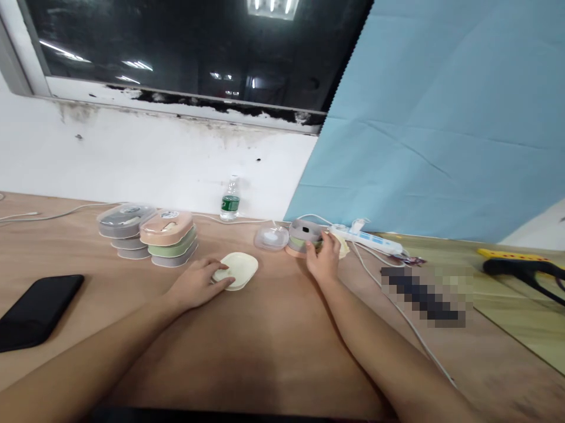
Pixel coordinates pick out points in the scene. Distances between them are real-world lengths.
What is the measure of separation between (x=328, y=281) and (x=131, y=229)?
0.463 metres

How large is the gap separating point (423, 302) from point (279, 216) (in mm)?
494

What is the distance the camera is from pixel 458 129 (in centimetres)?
66.9

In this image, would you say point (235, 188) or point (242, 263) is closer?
point (242, 263)

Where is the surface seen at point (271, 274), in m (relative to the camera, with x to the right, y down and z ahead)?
(-0.029, 0.209, 0.472)

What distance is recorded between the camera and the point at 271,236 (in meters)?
0.599

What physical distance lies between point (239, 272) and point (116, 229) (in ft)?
1.013

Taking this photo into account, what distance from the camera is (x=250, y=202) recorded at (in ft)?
2.320

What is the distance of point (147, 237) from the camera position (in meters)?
0.353

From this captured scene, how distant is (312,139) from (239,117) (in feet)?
0.787

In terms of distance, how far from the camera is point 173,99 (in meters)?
0.489

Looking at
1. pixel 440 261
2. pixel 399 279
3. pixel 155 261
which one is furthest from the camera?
pixel 440 261

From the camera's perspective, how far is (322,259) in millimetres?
475

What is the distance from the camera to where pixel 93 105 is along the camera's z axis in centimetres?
43.7

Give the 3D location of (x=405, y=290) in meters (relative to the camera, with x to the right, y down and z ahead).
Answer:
(0.307, 0.272, 0.567)

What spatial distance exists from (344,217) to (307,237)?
0.354 metres

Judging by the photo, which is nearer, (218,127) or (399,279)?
(218,127)

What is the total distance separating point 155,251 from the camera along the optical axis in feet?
1.261

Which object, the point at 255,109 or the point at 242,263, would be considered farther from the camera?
the point at 255,109

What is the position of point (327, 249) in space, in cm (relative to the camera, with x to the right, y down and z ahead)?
(10.2, 12.2, 48.5)

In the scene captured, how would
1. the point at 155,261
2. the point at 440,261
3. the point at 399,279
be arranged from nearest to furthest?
the point at 155,261
the point at 399,279
the point at 440,261

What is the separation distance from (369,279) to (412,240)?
451mm

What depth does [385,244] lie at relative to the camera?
753 mm
